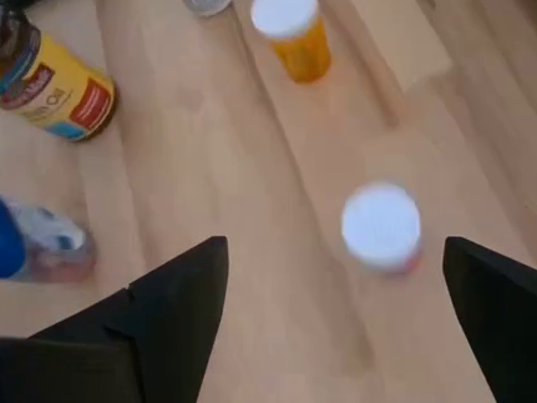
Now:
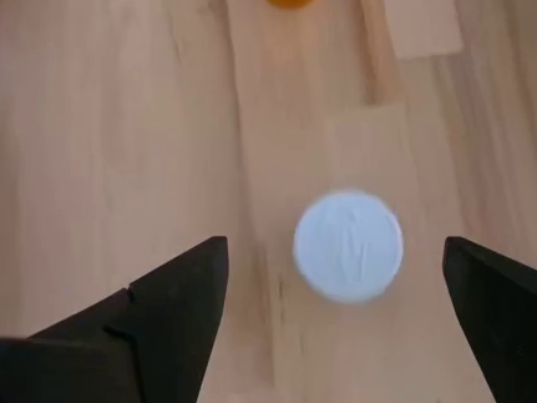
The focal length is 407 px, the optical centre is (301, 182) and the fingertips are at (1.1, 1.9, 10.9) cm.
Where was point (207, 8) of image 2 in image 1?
[257, 102]
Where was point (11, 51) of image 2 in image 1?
[141, 175]
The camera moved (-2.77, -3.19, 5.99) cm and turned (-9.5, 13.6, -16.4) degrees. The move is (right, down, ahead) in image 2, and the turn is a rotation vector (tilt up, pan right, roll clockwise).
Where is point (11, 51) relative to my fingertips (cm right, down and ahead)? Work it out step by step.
Same point in image 1: (141, 175)
Lens distortion: small, but the shift is too small to rely on once the turn is undone
Estimated depth: about 23.4 cm
Right of the camera: about -16.9 cm
Down from the camera: about -7.6 cm
From the fingertips = (right, down, depth) - fingertips = (-16.9, -7.6, 23.4) - (1.1, 1.9, 10.9) = (-18.0, -9.5, 12.5) cm
Would the fingertips close on that exact spot? no
